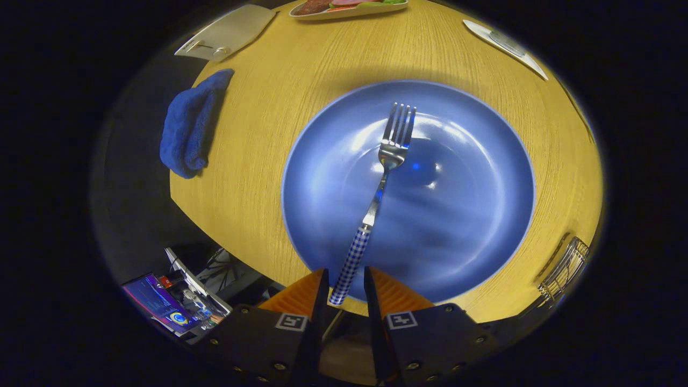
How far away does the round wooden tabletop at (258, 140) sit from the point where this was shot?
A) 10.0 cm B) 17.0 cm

B

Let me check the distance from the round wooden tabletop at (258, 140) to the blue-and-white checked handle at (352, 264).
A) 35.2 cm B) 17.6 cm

B

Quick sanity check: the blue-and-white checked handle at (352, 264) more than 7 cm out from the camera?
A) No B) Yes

B

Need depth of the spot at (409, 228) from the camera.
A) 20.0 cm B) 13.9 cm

B

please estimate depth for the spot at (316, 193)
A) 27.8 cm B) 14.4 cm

B

